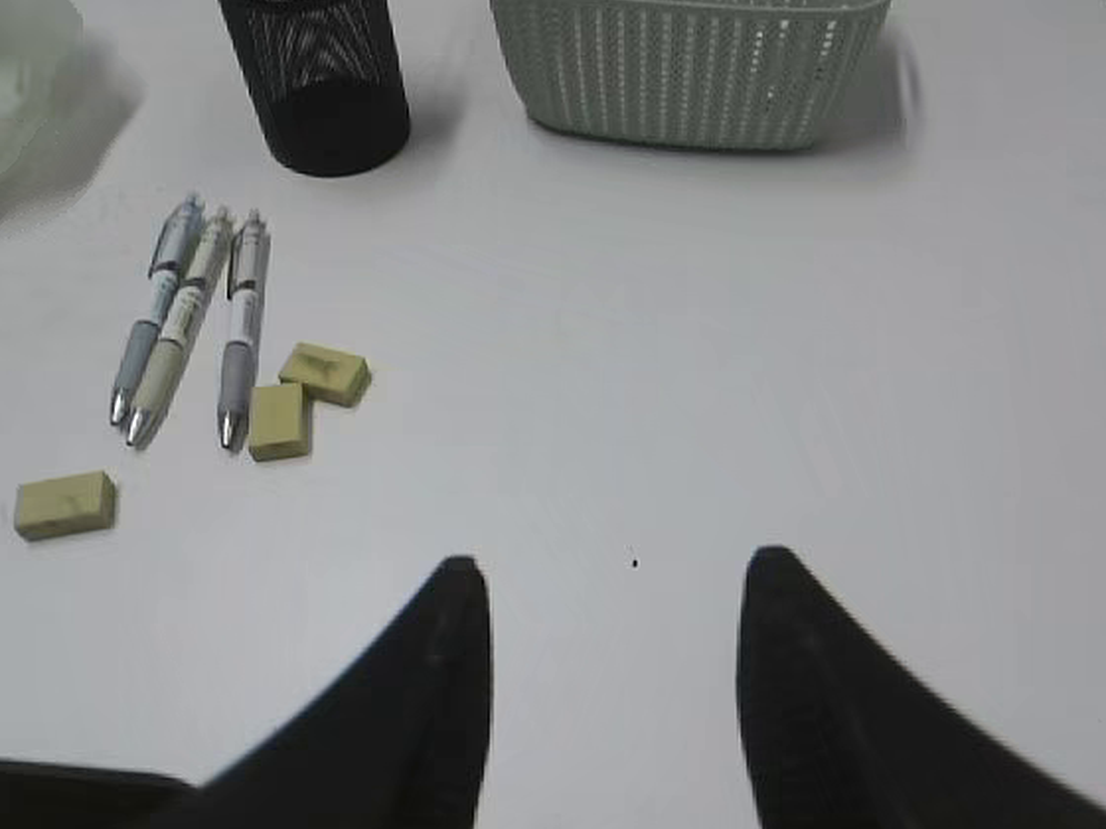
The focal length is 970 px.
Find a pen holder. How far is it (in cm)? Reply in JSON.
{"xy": [318, 62], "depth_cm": 44.3}
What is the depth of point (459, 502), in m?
0.369
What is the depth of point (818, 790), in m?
0.087
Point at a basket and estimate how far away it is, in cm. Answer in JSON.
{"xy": [678, 70], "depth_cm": 45.2}
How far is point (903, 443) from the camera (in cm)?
38.7
